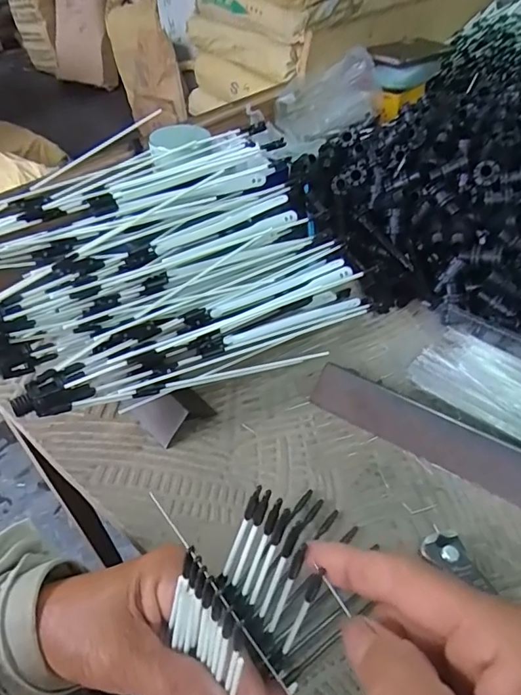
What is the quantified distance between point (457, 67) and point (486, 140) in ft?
1.696

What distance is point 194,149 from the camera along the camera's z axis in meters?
0.476

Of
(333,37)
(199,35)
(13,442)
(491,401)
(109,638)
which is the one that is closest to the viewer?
(109,638)

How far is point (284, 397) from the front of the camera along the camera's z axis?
407mm

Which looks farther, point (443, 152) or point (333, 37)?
point (333, 37)

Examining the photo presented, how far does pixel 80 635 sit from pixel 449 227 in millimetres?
454

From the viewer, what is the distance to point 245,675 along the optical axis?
20.0 cm

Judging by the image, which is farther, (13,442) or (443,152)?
(13,442)

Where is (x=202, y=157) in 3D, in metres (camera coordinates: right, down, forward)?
(-0.056, -0.185, 0.471)

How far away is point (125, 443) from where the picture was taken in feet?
1.223

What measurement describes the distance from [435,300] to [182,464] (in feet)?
0.915

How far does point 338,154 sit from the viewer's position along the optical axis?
605mm

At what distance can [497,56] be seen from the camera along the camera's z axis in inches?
34.07

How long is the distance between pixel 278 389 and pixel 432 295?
0.181m

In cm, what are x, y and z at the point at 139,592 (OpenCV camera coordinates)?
(-5.6, 11.3, 22.4)

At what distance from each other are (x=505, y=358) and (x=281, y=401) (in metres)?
0.204

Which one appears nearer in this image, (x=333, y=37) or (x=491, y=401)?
(x=491, y=401)

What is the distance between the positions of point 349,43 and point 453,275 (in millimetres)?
447

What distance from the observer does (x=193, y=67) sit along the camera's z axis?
238.4 centimetres

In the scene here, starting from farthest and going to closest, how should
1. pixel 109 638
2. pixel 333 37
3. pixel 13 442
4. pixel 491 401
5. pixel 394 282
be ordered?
pixel 13 442, pixel 333 37, pixel 394 282, pixel 491 401, pixel 109 638

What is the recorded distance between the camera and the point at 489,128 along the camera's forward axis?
0.508 metres

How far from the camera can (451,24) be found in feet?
2.968

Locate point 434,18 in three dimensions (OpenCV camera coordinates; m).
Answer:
(0.302, -0.573, 0.844)
